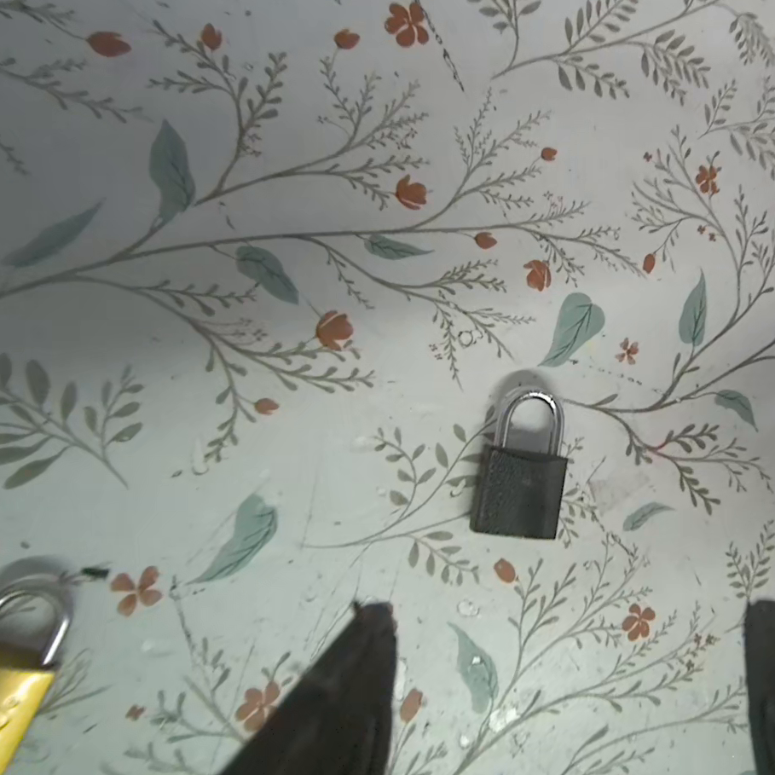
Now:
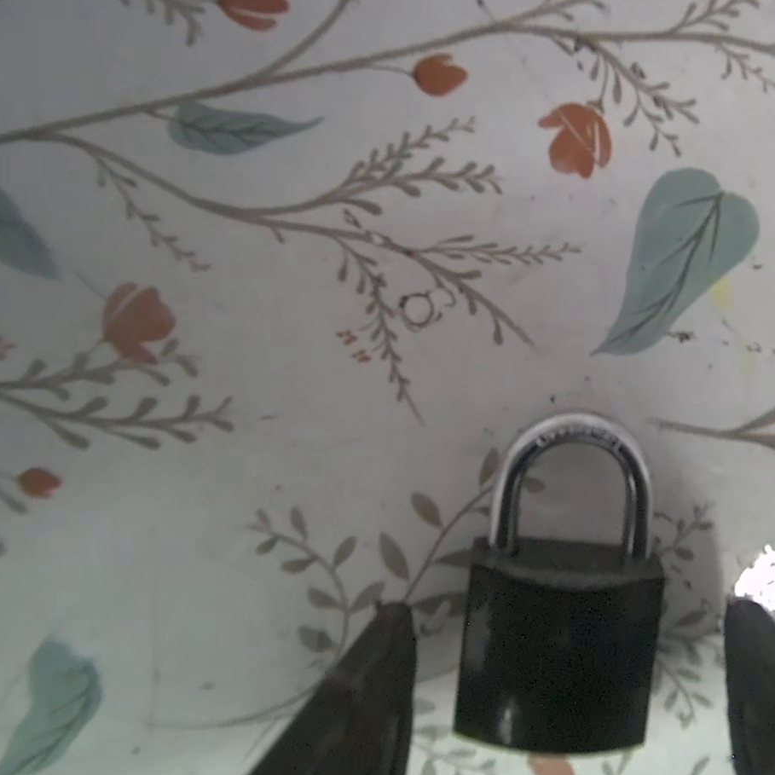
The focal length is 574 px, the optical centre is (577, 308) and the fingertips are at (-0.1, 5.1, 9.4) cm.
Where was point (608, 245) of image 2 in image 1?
[546, 319]
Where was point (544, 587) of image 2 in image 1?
[521, 456]
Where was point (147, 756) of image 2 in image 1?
[296, 564]
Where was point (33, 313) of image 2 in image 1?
[281, 319]
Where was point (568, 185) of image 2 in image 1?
[533, 293]
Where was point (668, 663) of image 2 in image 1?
[561, 514]
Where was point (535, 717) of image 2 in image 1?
[512, 518]
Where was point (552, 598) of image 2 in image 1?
[523, 462]
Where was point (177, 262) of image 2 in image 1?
[359, 304]
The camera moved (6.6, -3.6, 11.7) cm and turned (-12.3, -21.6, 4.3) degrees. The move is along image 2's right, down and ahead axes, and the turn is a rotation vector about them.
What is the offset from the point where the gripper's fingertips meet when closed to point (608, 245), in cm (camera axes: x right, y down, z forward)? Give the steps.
Same point in image 1: (546, 319)
Lens distortion: small
Corrected for the turn = (546, 319) rotated by (12.3, 21.6, -4.3) degrees = (768, 184)
Shift in x = 768 - 608 = 160 px
Pixels from centre = 768 - 577 = 191 px
Depth = (focal length * move right - pixels from centre * move ahead) / shift = (574 * 6.6 - 191 * 11.7) / 160 = (3788.4 - 2234.7) / 160 = 1553.7 / 160 = 9.7 cm
Right of the camera = (x - centre x) * depth / focal length = (608 - 577) * 9.7 / 574 = 0.5 cm
Down from the camera = (y - centre y) * depth / focal length = (245 - 308) * 9.7 / 574 = -1.1 cm
Offset = (right, down, depth) - fingertips = (0.5, -1.1, 9.7) - (-0.1, 5.1, 9.4) = (0.6, -6.2, 0.3) cm
Would closing now pinch that exact spot? no
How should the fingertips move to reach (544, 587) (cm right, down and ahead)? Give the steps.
Same point in image 1: (521, 456)
Lens distortion: small
Corrected for the turn = (521, 456) rotated by (12.3, 21.6, -4.3) degrees = (748, 327)
Shift in y = 327 - 587 = -260 px
Pixels from centre = 327 - 308 = 19 px
Depth = (focal length * move down - pixels from centre * move ahead) / shift = (574 * (-3.6) - 19 * 11.7) / (-260) = (-2066.4 - 222.3) / (-260) = -2288.7 / (-260) = 8.8 cm
Right of the camera: about -0.5 cm
Down from the camera: about 4.0 cm
Offset = (right, down, depth) - fingertips = (-0.5, 4.0, 8.8) - (-0.1, 5.1, 9.4) = (-0.4, -1.1, -0.6) cm
Would closing now pinch that exact spot? maybe
